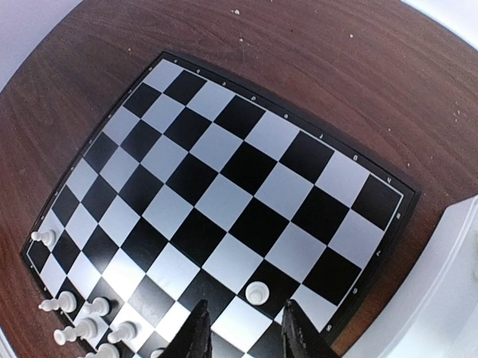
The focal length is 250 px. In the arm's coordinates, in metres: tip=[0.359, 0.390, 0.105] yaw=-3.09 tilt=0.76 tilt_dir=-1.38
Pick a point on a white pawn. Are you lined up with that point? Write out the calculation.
White pawn: at (65, 302)
Going straight down, the gripper lands at: (261, 291)
Error right in the image ~ -0.169 m
Error up in the image ~ -0.025 m
Image right, in the arm's axes = (cos(yaw), sin(yaw)) = (cos(-3.09), sin(-3.09)) = (-0.999, -0.052)
Image up, in the arm's axes = (-sin(yaw), cos(yaw)) = (0.052, -0.999)
Move = error right * image right + error up * image up = -0.169 * (-0.999, -0.052) + (-0.025) * (0.052, -0.999) = (0.168, 0.034) m
Goal = tip + move = (0.359, 0.390) + (0.168, 0.034) = (0.527, 0.424) m
Length of the move = sqrt(0.168**2 + 0.034**2) = 0.171 m
Lined up (within 0.02 m)? 0.171 >= 0.02, so no
